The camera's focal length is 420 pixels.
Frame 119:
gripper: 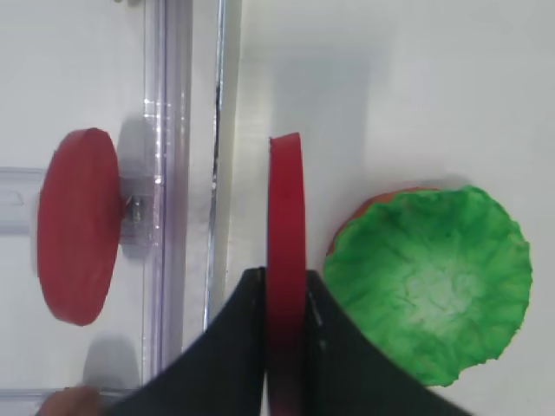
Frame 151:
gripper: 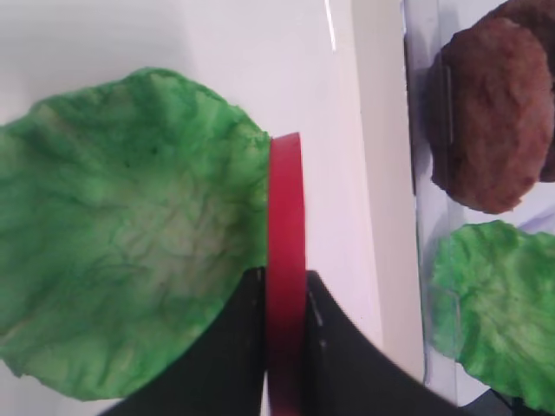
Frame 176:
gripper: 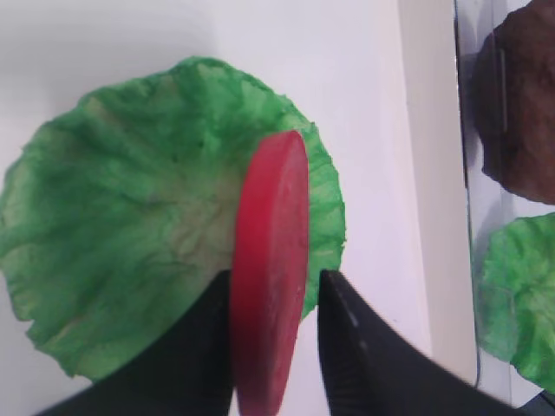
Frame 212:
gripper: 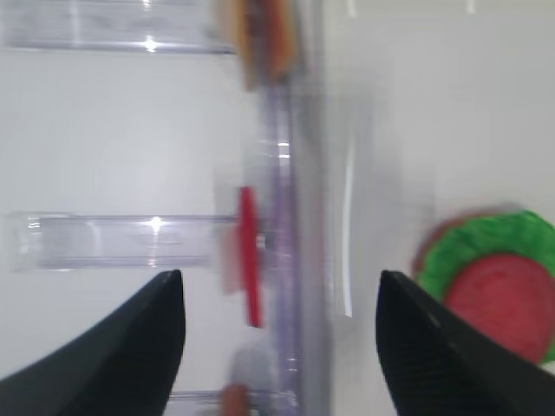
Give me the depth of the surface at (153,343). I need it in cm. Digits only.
9.4
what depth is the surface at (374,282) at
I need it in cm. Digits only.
30.0
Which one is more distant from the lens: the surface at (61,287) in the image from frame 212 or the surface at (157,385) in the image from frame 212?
surface at (61,287) in the image from frame 212
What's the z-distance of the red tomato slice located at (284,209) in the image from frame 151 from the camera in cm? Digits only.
10.3
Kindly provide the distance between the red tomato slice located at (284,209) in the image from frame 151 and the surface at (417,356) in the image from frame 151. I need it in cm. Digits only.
18.3
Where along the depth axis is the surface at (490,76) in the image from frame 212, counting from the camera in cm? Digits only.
28.5
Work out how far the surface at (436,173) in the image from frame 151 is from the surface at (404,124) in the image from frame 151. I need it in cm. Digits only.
3.8
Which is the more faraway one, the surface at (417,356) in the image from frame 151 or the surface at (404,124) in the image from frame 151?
surface at (417,356) in the image from frame 151
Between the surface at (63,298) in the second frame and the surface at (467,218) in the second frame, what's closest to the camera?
surface at (63,298) in the second frame
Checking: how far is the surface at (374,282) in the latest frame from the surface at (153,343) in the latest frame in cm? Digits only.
22.9
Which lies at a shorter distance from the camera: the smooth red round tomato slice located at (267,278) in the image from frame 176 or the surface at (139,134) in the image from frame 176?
smooth red round tomato slice located at (267,278) in the image from frame 176
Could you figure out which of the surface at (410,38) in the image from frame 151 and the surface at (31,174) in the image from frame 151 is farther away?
surface at (410,38) in the image from frame 151
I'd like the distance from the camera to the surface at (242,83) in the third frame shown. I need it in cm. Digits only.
14.7
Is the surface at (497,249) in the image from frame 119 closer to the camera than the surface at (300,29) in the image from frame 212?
yes
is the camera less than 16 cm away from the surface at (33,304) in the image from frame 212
no
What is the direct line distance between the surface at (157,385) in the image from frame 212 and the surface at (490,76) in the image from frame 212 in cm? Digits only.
27.9
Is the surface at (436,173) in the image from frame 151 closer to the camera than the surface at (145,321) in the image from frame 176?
no
